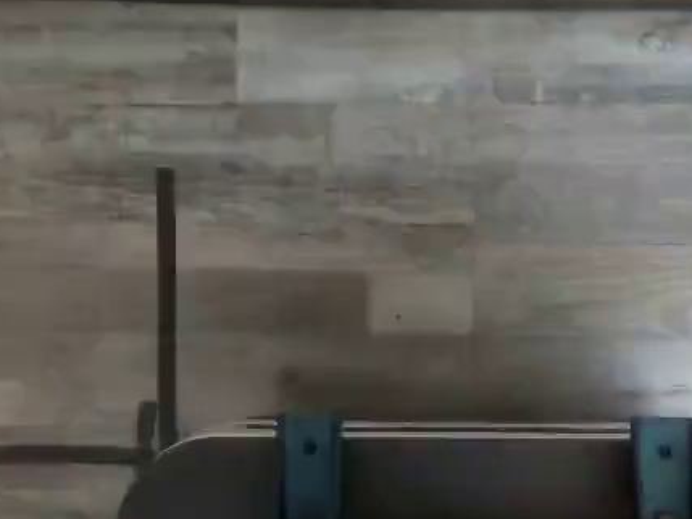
Give me the depth of the spot at (84, 4). [mm] Roughly is fine. Tell me briefly.
Answer: The camera is separated from the spot at (84, 4) by 1033 mm.
I want to know how far the spot at (258, 126) is from the camera. [mm] Roughly is fine. Tell me briefly.
Answer: The z-distance from the camera to the spot at (258, 126) is 1010 mm.
Compute the depth of the spot at (15, 289) in camera coordinates. [mm] Roughly is fine. Tell me briefly.
Answer: The spot at (15, 289) lies at roughly 1026 mm from the camera.
